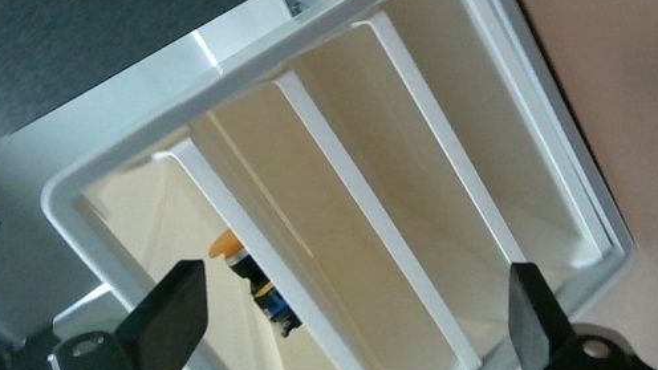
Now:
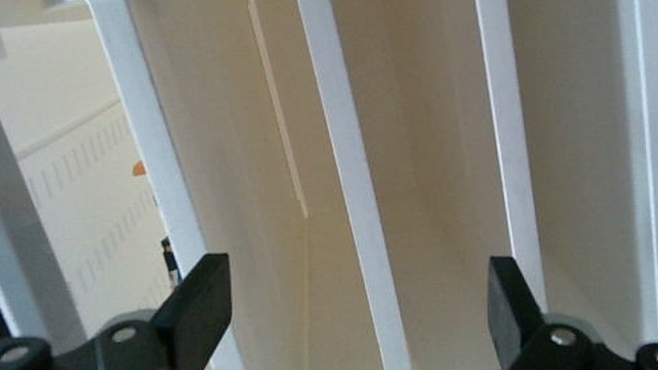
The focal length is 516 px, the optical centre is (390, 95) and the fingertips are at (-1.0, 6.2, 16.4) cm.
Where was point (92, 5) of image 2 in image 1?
[177, 156]
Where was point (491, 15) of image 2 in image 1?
[405, 67]
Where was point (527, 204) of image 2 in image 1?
[476, 179]
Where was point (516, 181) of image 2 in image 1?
[461, 163]
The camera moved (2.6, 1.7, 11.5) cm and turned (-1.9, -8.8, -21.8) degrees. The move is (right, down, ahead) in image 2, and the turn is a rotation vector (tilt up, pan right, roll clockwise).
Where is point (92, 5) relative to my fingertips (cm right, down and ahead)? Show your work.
In image 1: (177, 156)
Lens distortion: small
Corrected for the turn = (177, 156) rotated by (1.9, 8.8, 21.8) degrees = (260, 72)
Disparity in x = 260 − 92 = 168 px
Pixels from centre = 260 − 390 = -130 px
Depth = (focal length × move right − pixels from centre × move ahead) ÷ disparity = (516 × 2.6 − (-130) × 11.5) ÷ 168 = (1341.6 − (-1495)) ÷ 168 = 2836.6 ÷ 168 = 16.9 cm
Right of the camera = (x − centre x) × depth ÷ focal length = (92 − 390) × 16.9 ÷ 516 = -9.8 cm
Down from the camera = (y − centre y) × depth ÷ focal length = (5 − 95) × 16.9 ÷ 516 = -2.9 cm
Offset = (right, down, depth) − fingertips = (-9.8, -2.9, 16.9) − (-1.0, 6.2, 16.4) = (-8.8, -9.1, 0.5) cm
Between the fingers? no
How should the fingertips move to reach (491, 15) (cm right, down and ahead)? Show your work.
In image 1: (405, 67)
Lens distortion: small
Corrected for the turn = (405, 67) rotated by (1.9, 8.8, 21.8) degrees = (496, 72)
Disparity in y = 72 − 15 = 57 px
Pixels from centre = 72 − 95 = -23 px
Depth = (focal length × move down − pixels from centre × move ahead) ÷ disparity = (516 × 1.7 − (-23) × 11.5) ÷ 57 = (877.2 − (-264.5)) ÷ 57 = 1141.7 ÷ 57 = 20.0 cm
Right of the camera = (x − centre x) × depth ÷ focal length = (491 − 390) × 20.0 ÷ 516 = 3.9 cm
Down from the camera = (y − centre y) × depth ÷ focal length = (15 − 95) × 20.0 ÷ 516 = -3.1 cm
Offset = (right, down, depth) − fingertips = (3.9, -3.1, 20.0) − (-1.0, 6.2, 16.4) = (4.9, -9.3, 3.6) cm
Between the fingers? no
